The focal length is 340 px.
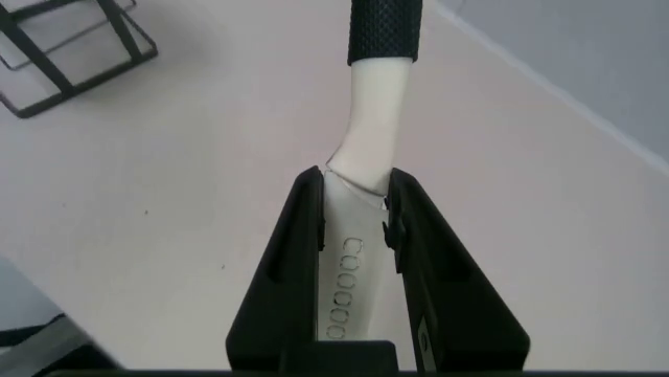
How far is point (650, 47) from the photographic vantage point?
16.04 inches

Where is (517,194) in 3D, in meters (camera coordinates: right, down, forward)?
(0.206, 0.006, 0.376)

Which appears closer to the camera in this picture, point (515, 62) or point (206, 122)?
point (206, 122)

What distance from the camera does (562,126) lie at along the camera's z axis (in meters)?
0.434

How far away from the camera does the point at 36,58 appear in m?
0.290

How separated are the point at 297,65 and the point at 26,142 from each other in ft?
0.845

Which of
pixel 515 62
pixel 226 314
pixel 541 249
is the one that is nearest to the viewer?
pixel 226 314

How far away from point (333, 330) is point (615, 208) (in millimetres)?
433

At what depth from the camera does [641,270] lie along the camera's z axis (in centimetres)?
37.6

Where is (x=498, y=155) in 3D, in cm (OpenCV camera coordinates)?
(19.0, -3.8, 39.0)

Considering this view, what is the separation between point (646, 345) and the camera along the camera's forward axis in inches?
13.52

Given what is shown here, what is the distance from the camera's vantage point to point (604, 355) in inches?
12.94

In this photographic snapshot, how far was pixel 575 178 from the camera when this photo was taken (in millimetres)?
405

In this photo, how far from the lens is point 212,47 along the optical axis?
1.192 ft

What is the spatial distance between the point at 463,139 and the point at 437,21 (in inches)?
7.22

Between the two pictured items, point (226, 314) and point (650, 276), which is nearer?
point (226, 314)

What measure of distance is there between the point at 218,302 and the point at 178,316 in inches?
1.23
